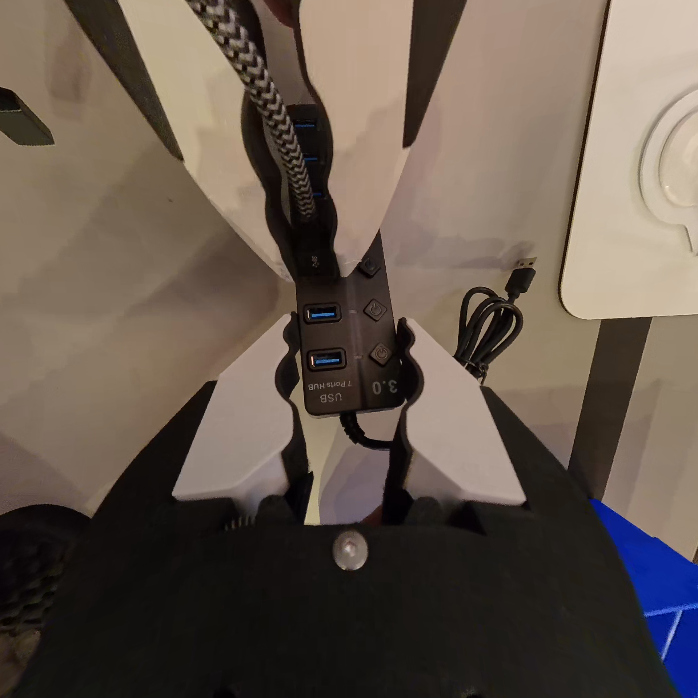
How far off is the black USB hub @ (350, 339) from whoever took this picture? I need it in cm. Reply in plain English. In this image, the depth of the black USB hub @ (350, 339) is roughly 13.4 centimeters.
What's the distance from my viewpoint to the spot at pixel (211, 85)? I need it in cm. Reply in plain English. The spot at pixel (211, 85) sits 7.7 centimeters from the camera.
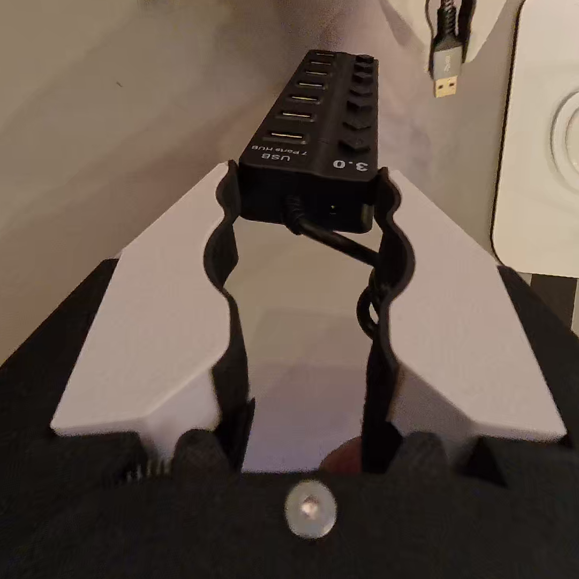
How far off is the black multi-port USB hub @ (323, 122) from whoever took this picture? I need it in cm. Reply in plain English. In this image, the depth of the black multi-port USB hub @ (323, 122) is roughly 14.6 centimeters.
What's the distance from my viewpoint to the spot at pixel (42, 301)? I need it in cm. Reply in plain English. The spot at pixel (42, 301) sits 26.6 centimeters from the camera.
